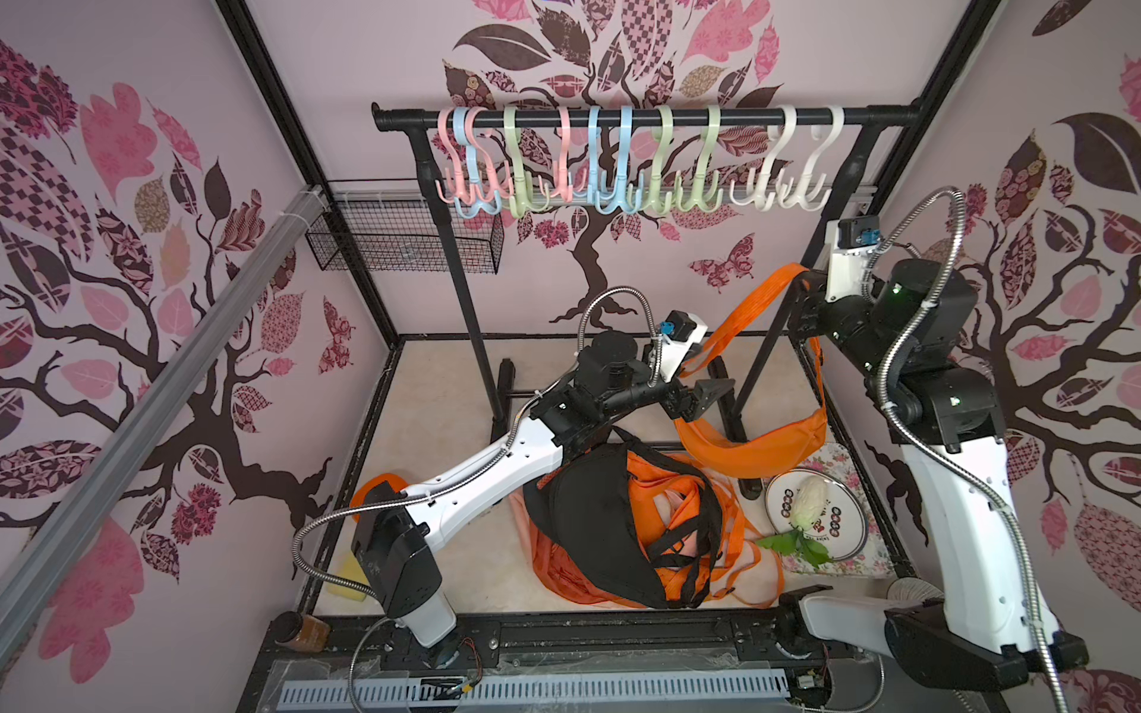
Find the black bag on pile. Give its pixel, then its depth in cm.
(632, 517), 80.5 cm
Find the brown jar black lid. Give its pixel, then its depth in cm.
(291, 630), 67.3 cm
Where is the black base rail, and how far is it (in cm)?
(724, 638), 75.9 cm
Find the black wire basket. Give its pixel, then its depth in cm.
(387, 239), 123.5 cm
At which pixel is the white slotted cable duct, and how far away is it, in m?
(749, 685), 0.717 m
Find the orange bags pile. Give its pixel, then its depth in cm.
(604, 522), 77.4 cm
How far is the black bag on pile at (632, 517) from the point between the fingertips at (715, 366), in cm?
33.7
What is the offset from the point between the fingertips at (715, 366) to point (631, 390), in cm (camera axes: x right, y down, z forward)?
-13.4, 3.4, -7.2
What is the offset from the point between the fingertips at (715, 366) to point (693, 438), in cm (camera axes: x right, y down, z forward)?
0.5, 13.1, 14.7
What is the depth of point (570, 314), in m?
1.229
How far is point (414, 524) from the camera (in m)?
0.426
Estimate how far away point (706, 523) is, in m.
0.855
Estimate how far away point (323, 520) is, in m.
0.412
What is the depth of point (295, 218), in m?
0.806
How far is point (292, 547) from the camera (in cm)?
42.4
